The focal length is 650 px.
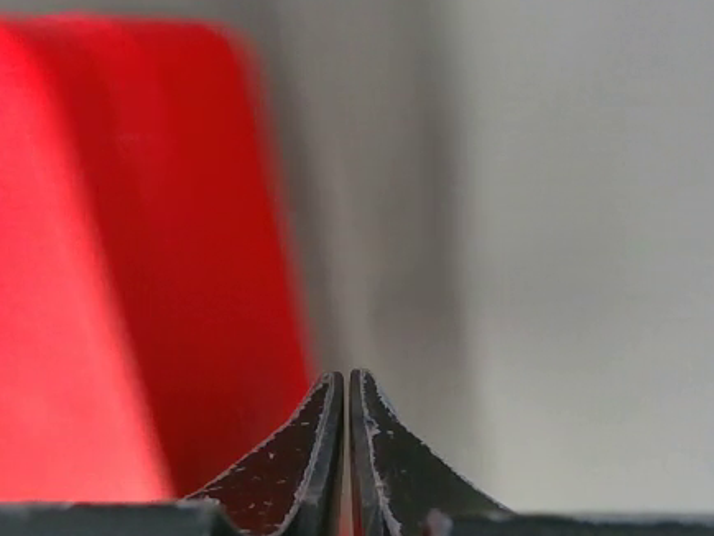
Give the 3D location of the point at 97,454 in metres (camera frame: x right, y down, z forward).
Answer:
(-0.048, 0.034, 0.117)

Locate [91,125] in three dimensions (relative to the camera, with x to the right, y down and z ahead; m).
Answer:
(-0.044, -0.023, 0.107)

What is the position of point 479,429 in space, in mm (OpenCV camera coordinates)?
(35, 46, 180)

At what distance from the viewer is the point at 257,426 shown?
145mm

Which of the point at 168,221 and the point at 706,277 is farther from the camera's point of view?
the point at 706,277

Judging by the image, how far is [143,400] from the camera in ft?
0.37

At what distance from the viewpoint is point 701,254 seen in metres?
0.15

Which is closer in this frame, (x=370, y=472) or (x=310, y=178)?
(x=370, y=472)

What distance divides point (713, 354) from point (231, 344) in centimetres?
11.8

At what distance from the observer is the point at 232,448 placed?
0.14m

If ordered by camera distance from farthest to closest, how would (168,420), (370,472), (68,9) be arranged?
(68,9)
(168,420)
(370,472)

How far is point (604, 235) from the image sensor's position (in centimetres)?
15.5

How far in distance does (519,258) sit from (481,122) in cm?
3.5

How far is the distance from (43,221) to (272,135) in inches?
2.79

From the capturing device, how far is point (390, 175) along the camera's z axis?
0.16 meters

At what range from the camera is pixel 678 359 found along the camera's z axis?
6.35 inches

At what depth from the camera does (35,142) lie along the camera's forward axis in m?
0.10

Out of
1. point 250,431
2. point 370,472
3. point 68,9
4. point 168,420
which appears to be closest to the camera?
point 370,472

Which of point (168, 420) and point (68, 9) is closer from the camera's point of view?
point (168, 420)

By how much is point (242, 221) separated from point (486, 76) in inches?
2.55

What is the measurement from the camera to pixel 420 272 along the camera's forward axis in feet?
0.55

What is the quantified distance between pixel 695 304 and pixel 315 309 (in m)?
0.10

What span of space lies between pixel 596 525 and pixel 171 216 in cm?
10.5
